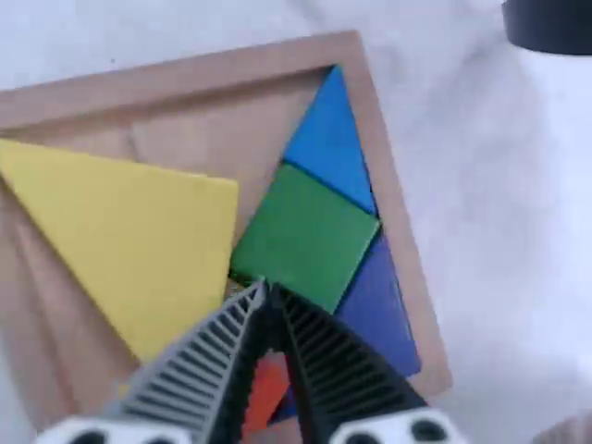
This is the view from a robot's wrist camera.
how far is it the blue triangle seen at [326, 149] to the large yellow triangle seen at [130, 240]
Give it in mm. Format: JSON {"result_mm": 63}
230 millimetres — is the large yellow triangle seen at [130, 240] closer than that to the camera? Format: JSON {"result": true}
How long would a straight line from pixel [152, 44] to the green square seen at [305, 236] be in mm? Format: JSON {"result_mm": 74}
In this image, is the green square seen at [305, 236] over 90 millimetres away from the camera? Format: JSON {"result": true}
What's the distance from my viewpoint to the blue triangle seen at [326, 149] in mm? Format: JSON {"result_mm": 128}
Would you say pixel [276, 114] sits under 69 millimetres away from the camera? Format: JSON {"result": false}
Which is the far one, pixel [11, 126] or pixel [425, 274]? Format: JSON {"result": "pixel [425, 274]"}
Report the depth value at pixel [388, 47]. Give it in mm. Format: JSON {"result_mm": 141}
